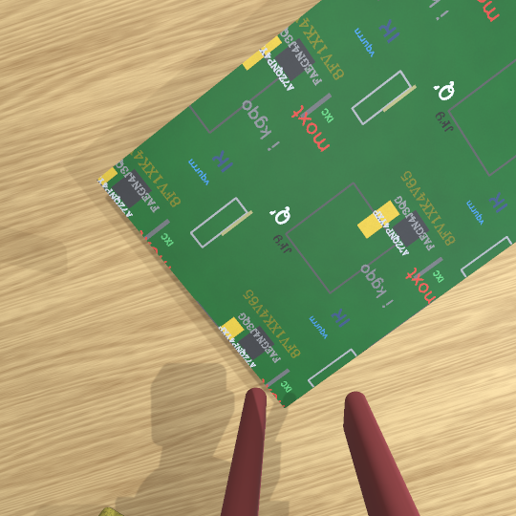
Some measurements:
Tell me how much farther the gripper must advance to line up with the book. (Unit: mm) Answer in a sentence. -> Moving straight along its axis, the tool tip reaches the level of the book after 77 millimetres.
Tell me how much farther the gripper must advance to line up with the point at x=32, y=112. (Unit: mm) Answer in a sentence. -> Moving straight along its axis, the tool tip reaches the level of the point at x=32, y=112 after 85 millimetres.
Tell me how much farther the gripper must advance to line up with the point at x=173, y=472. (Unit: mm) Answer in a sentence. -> Moving straight along its axis, the tool tip reaches the level of the point at x=173, y=472 after 89 millimetres.
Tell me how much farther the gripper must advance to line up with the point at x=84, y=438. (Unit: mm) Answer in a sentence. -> Moving straight along its axis, the tool tip reaches the level of the point at x=84, y=438 after 86 millimetres.
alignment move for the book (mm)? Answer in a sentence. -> The lateral and vertical move bringing the gripper in line with the book is 38 millimetres right and 91 millimetres up.
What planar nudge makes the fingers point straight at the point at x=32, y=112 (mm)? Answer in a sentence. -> For a straight-on approach to the point at x=32, y=112, shift the end effector 150 millimetres left and 126 millimetres up.
